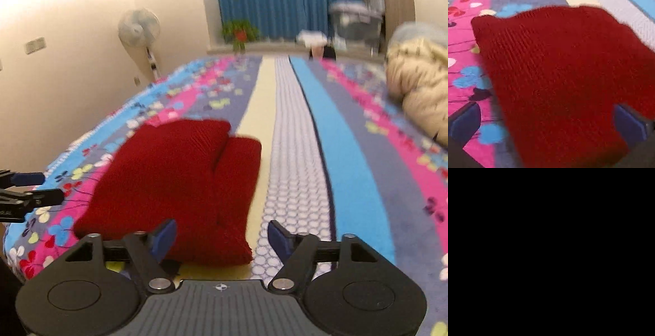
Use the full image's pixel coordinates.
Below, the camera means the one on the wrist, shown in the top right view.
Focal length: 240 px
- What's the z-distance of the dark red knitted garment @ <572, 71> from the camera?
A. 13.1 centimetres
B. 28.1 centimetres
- B.
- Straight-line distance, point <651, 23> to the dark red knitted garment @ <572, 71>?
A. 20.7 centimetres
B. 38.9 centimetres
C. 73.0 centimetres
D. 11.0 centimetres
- B.
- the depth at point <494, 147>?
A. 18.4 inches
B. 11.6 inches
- B.
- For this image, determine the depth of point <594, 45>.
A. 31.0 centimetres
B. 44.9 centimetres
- A.
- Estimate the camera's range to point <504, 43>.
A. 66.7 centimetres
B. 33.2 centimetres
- B.
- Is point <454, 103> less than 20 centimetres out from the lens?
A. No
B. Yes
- A.
